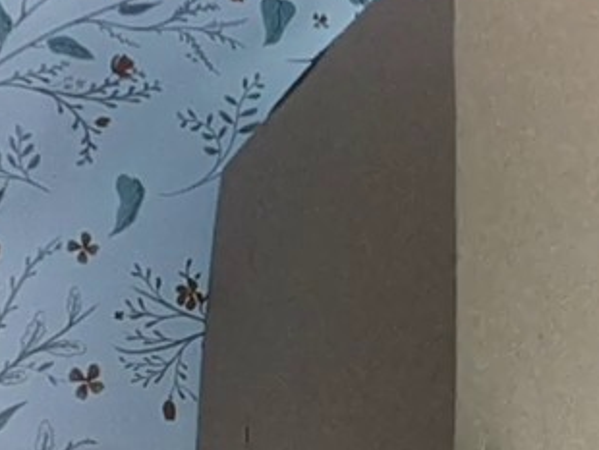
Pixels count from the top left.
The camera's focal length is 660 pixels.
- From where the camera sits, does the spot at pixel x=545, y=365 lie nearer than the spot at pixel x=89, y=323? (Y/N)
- Y.
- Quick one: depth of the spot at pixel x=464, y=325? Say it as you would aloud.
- One hundred twelve millimetres.
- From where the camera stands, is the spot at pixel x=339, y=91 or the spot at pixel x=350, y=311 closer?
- The spot at pixel x=350, y=311.
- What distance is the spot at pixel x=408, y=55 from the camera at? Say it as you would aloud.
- One hundred forty-eight millimetres.
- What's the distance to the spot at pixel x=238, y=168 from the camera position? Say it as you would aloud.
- Two hundred seventy-three millimetres.
